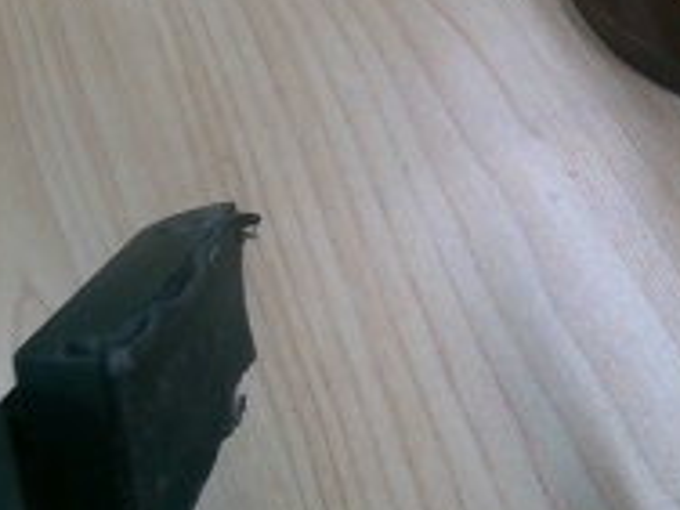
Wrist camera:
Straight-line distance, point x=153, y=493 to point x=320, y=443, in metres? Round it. 0.10 metres
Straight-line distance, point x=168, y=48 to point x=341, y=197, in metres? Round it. 0.07 metres
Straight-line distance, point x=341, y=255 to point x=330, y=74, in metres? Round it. 0.05 metres
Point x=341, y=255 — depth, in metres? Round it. 0.19 metres
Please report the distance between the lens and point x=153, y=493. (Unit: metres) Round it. 0.08 metres
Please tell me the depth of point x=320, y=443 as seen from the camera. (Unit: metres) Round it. 0.17 metres
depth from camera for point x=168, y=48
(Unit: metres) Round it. 0.22 metres
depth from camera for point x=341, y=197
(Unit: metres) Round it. 0.19 metres
